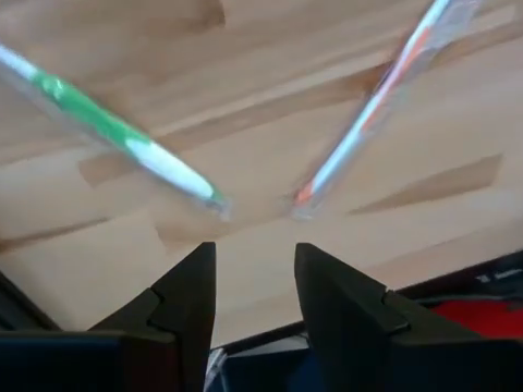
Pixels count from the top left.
Q1. distance from fingertips to the green wrapped toothbrush at (88, 109)?
A: 12.1cm
B: 5.6cm
C: 26.1cm
A1. A

